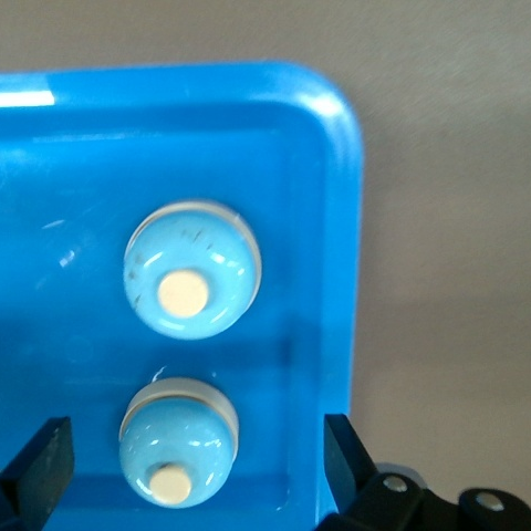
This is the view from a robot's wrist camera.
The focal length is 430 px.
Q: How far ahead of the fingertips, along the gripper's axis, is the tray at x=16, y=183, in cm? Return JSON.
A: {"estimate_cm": 5.3}
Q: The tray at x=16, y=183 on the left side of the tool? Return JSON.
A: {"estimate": true}
